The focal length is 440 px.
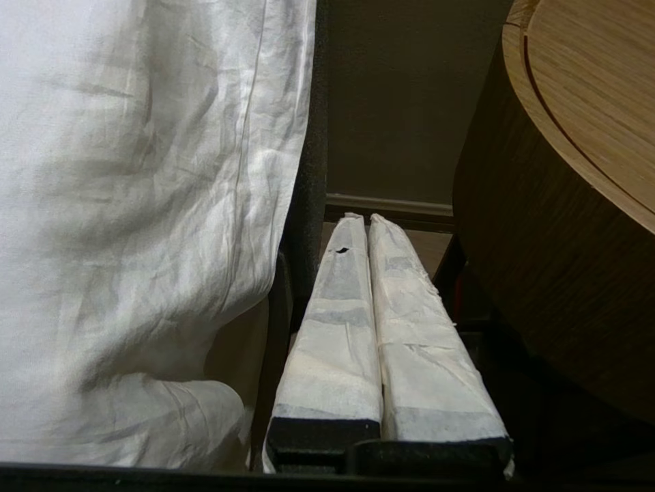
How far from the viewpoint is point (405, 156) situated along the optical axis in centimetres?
76.7

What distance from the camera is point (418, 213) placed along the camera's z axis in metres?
0.871

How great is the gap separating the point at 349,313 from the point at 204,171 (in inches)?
6.66

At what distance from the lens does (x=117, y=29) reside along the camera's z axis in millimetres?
186

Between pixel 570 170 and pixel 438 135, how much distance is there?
50.7 centimetres

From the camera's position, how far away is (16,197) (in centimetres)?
15.5

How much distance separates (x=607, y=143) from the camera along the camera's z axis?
258mm

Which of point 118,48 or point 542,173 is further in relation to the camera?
point 542,173

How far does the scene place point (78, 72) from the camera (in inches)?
6.91

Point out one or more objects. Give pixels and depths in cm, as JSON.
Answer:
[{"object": "white bed linen", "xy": [91, 204], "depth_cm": 17.2}]

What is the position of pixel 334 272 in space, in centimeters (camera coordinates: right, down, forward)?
(0.2, 0.6, 10.4)

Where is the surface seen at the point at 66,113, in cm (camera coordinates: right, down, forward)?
(-10.0, -5.1, 17.0)

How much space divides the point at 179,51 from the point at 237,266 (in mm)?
114

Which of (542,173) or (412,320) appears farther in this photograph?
(542,173)

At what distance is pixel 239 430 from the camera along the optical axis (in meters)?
0.258

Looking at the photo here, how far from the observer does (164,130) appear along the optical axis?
0.213 meters

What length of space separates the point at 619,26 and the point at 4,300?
1.348ft

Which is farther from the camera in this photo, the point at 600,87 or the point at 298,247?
the point at 298,247
